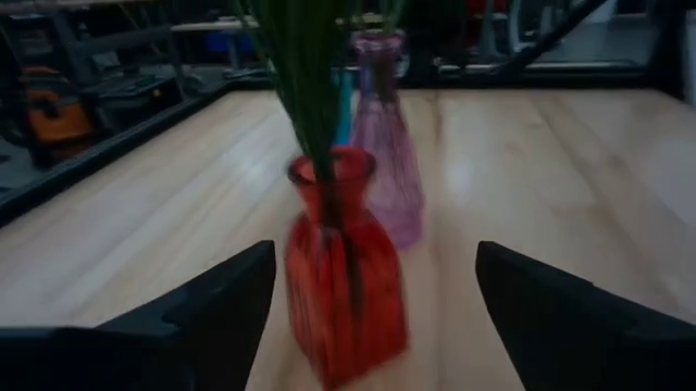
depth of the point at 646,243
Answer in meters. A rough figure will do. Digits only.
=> 0.25
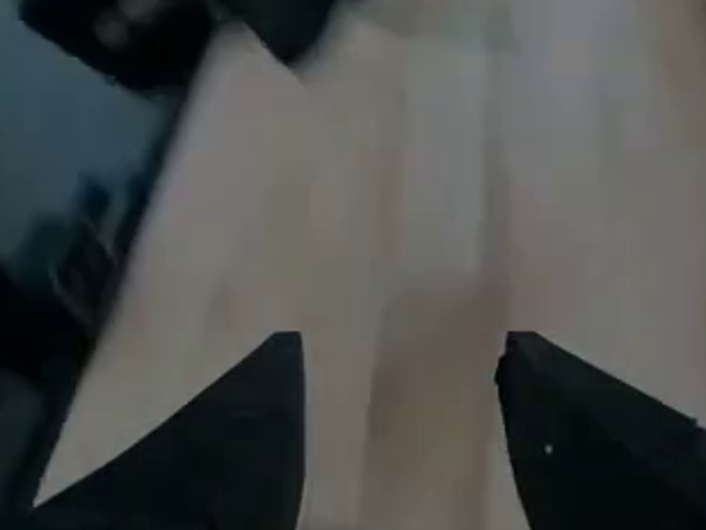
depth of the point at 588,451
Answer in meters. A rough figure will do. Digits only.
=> 0.08
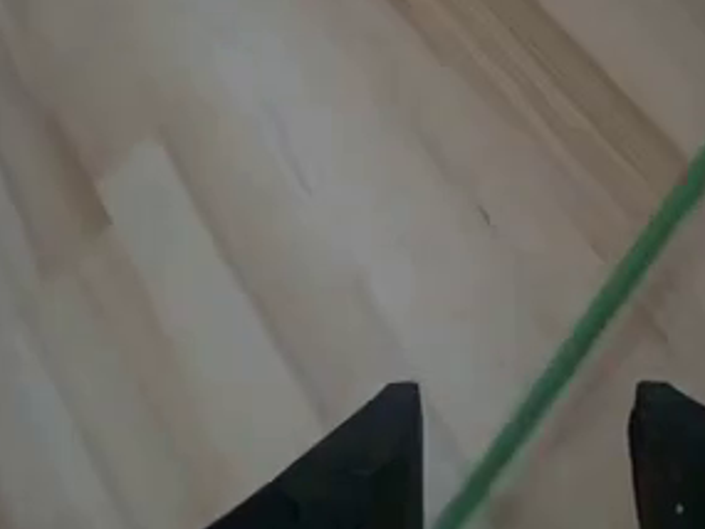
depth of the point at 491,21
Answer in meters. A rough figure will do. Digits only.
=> 0.17
